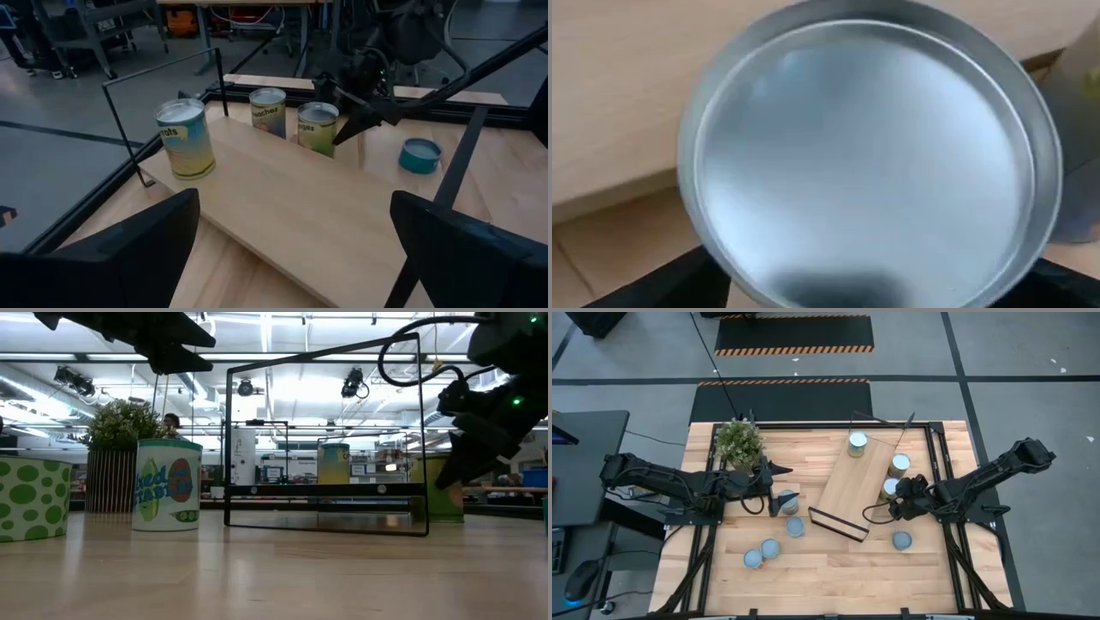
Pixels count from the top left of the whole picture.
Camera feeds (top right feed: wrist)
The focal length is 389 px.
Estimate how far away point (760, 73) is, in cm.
8.5
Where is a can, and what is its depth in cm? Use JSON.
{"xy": [867, 156], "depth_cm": 8.2}
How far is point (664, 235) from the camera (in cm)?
16.1
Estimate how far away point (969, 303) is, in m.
0.071
